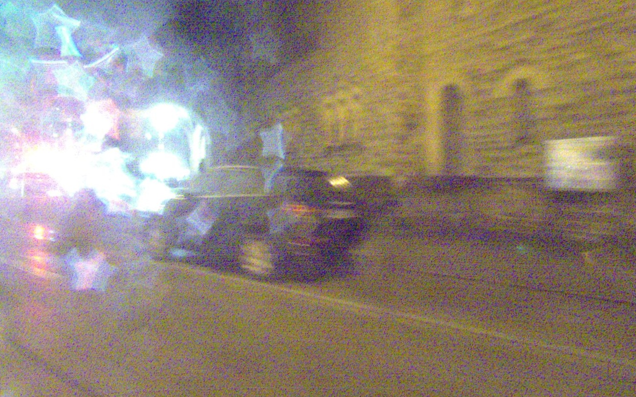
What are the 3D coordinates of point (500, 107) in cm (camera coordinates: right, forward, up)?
(427, 1172, 209)

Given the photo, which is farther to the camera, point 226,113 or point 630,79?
point 226,113

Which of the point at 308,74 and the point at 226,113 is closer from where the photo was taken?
the point at 308,74

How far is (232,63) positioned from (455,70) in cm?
1783

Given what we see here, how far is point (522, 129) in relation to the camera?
11.5 m

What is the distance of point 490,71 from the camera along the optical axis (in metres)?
11.9

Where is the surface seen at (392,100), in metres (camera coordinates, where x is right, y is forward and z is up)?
(2.10, 14.01, 2.70)

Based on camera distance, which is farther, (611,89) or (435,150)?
(435,150)

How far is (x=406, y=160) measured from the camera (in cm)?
1416

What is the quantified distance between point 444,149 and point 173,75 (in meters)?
17.8

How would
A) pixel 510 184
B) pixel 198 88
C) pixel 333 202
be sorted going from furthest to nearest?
pixel 198 88, pixel 510 184, pixel 333 202

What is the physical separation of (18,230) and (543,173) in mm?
13631

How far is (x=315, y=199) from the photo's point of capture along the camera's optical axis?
677cm

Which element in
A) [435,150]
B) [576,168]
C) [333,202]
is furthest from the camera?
[435,150]

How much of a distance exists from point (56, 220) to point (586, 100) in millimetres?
16231

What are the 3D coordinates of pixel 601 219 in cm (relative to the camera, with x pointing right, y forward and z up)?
(523, 943, -37)

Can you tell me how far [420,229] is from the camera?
11.6m

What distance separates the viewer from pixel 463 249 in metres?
8.83

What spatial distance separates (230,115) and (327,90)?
38.8ft

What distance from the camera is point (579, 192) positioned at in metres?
9.85

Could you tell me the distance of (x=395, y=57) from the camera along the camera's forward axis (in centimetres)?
1392

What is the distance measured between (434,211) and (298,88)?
10257 millimetres

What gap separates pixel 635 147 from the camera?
8894mm
